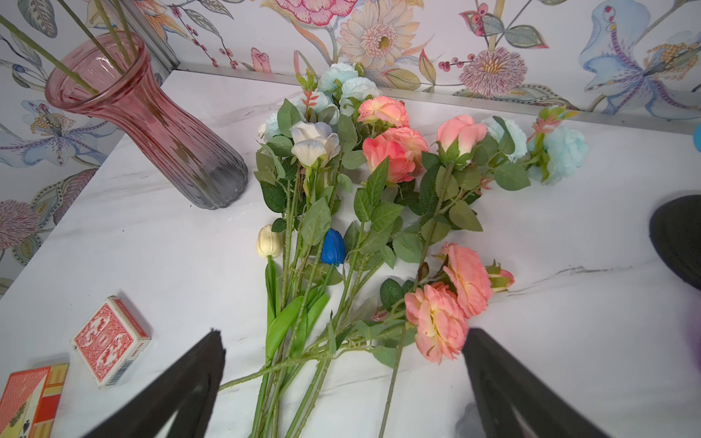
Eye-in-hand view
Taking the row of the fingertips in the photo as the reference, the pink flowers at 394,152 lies above it.
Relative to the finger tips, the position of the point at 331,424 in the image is lower.
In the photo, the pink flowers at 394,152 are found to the right of the gripper.
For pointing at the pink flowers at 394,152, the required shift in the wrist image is up.
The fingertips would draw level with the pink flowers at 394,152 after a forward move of 23.1 centimetres.
